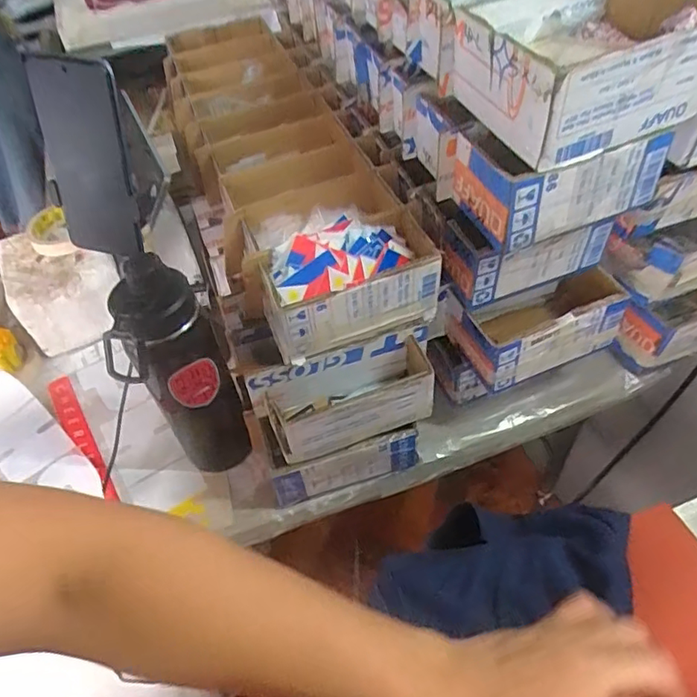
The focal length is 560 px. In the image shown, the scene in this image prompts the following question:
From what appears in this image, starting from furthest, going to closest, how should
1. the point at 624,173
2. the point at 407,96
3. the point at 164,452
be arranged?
the point at 164,452 → the point at 407,96 → the point at 624,173

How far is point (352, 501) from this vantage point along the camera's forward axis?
631 mm

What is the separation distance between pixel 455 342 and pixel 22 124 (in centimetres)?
118.9

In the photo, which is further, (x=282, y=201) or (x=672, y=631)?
(x=282, y=201)

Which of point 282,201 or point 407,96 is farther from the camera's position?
point 282,201

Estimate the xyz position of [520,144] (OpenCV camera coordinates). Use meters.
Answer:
(0.130, -0.155, 0.426)

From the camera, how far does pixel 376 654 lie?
31.1 centimetres

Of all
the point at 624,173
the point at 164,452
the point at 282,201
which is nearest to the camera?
the point at 624,173

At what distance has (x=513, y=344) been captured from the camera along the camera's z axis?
0.538 m

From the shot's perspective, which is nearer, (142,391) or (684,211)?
(684,211)

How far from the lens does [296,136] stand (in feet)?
2.246

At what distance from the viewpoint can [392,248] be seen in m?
0.523

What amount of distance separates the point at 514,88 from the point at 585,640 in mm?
361

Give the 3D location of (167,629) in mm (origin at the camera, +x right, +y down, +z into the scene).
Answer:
(-95, 147, 293)

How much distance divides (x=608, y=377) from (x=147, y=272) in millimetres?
534

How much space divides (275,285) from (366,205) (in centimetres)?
18.1

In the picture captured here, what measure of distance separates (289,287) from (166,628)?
291mm

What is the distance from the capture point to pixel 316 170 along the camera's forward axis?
65.3 centimetres

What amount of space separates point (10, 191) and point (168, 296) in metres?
1.468

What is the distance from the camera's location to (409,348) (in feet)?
1.857

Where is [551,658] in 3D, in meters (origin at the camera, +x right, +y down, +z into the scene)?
(0.110, 0.168, 0.304)

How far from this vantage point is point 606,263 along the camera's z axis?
2.113 ft

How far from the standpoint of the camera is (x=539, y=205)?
0.449 meters
